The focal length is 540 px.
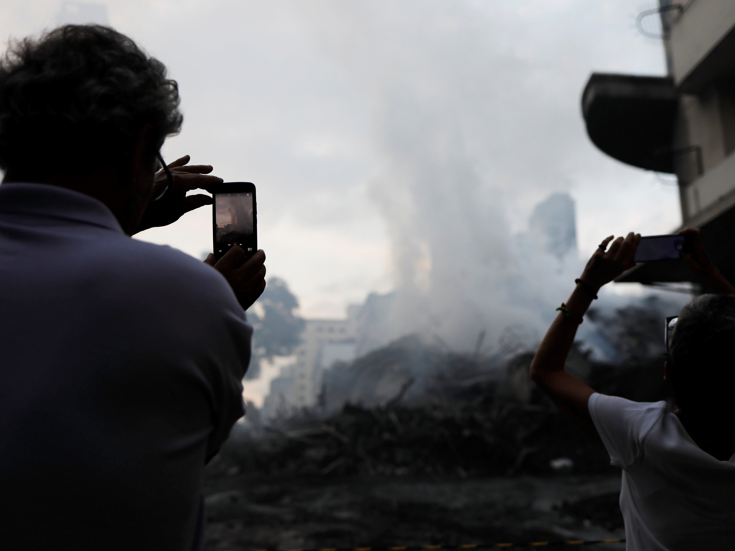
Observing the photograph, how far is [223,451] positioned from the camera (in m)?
16.0

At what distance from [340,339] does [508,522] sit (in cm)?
3224

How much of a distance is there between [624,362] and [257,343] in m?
22.8

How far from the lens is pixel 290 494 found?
38.5 feet

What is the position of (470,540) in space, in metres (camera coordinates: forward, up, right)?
(8.05, -3.98, 1.55)

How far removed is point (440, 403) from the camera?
15.3 meters

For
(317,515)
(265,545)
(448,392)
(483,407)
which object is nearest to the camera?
(265,545)

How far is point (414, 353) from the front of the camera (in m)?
21.3

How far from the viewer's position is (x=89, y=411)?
73 centimetres

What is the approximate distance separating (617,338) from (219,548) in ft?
56.0

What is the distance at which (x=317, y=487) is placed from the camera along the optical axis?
1242 centimetres

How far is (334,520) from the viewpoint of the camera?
959 centimetres

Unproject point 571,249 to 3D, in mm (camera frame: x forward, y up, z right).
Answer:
(32188, 1579, 12360)

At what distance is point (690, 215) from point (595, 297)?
432 inches

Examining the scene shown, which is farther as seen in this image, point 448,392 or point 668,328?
point 448,392

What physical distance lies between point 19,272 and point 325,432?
47.6 ft

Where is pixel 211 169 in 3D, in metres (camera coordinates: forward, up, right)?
(1.48, 0.29, -0.42)

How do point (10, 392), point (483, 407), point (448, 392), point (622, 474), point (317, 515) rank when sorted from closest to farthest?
point (10, 392), point (622, 474), point (317, 515), point (483, 407), point (448, 392)

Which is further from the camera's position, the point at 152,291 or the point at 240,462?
the point at 240,462

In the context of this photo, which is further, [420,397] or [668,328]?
[420,397]

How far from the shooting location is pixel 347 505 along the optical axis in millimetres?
10543

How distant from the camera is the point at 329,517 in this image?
9.79m

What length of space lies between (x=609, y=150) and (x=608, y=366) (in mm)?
6088
